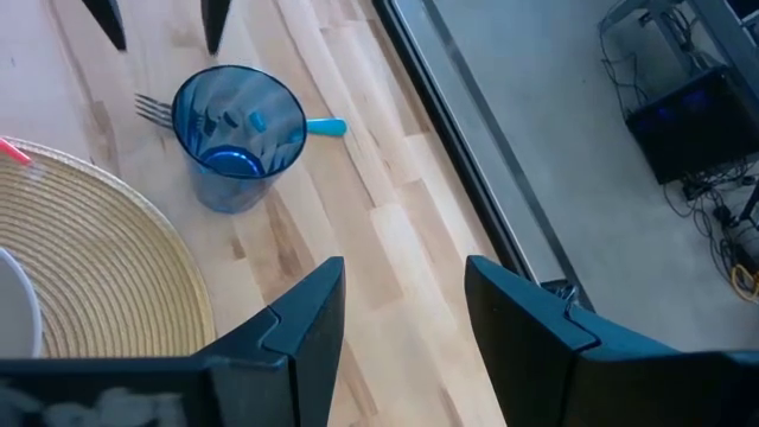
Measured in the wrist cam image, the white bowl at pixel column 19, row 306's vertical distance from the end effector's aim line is 0.079 m down.
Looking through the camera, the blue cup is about 0.320 m away.
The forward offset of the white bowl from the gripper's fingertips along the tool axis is 0.098 m.
